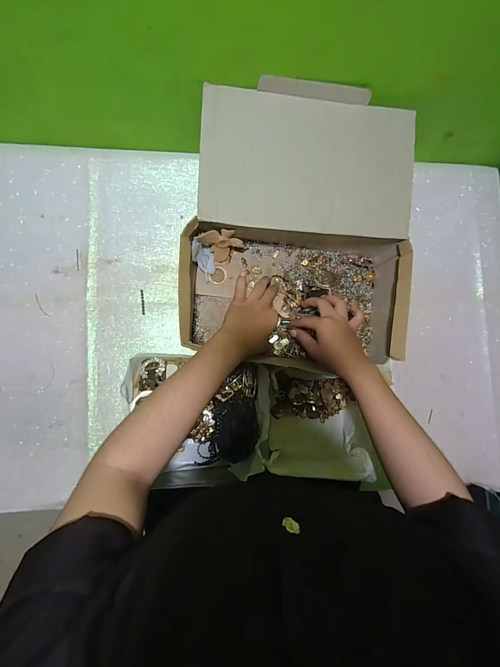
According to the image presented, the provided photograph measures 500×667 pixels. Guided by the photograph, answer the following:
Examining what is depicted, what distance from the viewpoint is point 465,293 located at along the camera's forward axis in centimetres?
56.1

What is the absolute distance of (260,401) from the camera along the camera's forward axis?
457 millimetres

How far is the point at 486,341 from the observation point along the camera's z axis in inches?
21.88

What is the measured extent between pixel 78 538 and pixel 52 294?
39.3cm

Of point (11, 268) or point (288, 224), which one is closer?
point (288, 224)

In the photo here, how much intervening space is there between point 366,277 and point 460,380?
260mm

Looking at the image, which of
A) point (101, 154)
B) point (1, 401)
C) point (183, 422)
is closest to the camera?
point (183, 422)

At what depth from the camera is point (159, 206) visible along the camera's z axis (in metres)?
0.529

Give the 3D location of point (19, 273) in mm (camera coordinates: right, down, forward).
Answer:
(-380, -98, 494)

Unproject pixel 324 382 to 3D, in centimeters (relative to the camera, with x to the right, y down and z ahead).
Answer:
(12.0, 8.0, 48.6)

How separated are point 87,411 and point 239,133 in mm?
479

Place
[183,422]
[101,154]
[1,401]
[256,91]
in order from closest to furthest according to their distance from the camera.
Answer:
[183,422] < [256,91] < [1,401] < [101,154]

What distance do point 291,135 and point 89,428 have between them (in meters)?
0.542

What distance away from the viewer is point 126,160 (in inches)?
20.71

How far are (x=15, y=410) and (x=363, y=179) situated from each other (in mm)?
636

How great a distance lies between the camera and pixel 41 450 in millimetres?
471

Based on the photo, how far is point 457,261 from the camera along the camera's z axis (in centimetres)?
56.4

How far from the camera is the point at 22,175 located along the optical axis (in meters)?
0.505

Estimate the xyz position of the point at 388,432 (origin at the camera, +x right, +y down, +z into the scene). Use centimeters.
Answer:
(17.3, 12.4, 37.6)

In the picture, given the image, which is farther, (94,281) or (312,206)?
(94,281)

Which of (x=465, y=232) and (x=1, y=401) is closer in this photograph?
(x=1, y=401)

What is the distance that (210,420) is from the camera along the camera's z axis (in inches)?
18.07

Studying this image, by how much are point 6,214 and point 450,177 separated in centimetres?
80.6
